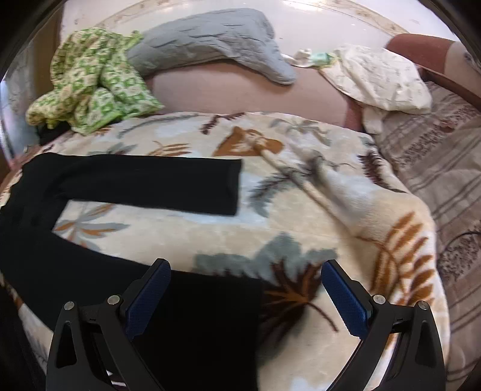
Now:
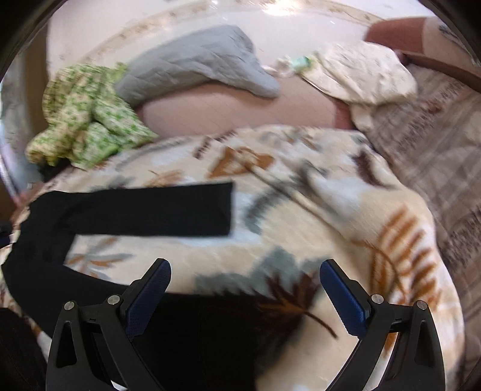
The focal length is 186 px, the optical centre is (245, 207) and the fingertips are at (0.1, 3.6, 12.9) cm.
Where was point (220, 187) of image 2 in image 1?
[229, 166]
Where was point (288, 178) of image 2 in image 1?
[297, 166]
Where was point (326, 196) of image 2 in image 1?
[337, 189]
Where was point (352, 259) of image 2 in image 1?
[357, 255]
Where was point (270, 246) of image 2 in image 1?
[276, 231]
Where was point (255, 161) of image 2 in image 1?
[265, 145]
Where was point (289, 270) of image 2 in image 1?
[295, 258]
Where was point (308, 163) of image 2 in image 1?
[320, 155]
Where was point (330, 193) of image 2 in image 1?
[342, 187]
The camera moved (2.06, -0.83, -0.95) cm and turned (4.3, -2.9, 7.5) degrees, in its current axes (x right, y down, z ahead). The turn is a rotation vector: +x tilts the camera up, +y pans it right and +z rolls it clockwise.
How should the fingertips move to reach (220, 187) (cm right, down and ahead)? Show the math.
Same point in image 1: (229, 166)
Lens distortion: small
Corrected for the turn = (229, 166) rotated by (-4.3, 2.9, -7.5) degrees = (234, 182)
Parallax in x = 234 - 220 = 14 px
Pixels from centre = 234 - 245 = -11 px
Depth = (focal length · move right - pixels from centre · move ahead) / parallax = (186 · 2.06 - (-11) · (-0.95)) / 14 = (383.16 - 10.45) / 14 = 372.71 / 14 = 26.6 cm
Right of the camera = (x - centre x) · depth / focal length = (220 - 245) · 26.6 / 186 = -3.6 cm
Down from the camera = (y - centre y) · depth / focal length = (187 - 207) · 26.6 / 186 = -2.9 cm
Offset = (right, down, depth) - fingertips = (-3.6, -2.9, 26.6) - (0.1, 3.6, 12.9) = (-3.7, -6.5, 13.7) cm
Between the fingers? no
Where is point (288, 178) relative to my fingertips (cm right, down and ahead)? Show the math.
Same point in image 1: (297, 166)
Lens distortion: too large to triangulate
Depth ≈ 30.2 cm
Right of the camera ≈ 7.2 cm
Down from the camera ≈ -4.8 cm
Offset = (right, down, depth) - fingertips = (7.2, -4.8, 30.2) - (0.1, 3.6, 12.9) = (7.1, -8.4, 17.3) cm
Between the fingers? no
